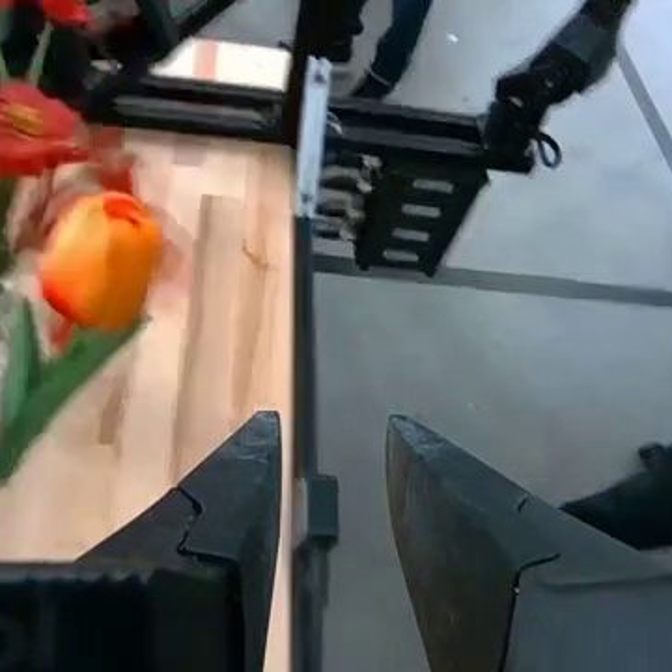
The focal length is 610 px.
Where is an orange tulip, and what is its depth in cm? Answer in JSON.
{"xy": [101, 258], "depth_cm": 17.9}
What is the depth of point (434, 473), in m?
0.081
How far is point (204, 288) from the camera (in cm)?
56.9
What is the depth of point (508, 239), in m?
2.018
